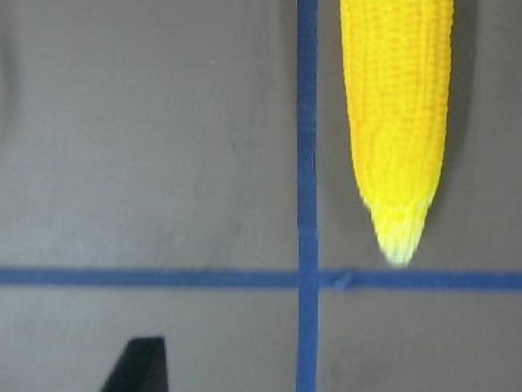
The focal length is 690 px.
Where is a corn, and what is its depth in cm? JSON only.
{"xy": [397, 43], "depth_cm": 28.7}
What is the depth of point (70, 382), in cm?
35.5
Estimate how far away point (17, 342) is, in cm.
35.3
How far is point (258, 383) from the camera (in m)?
0.353
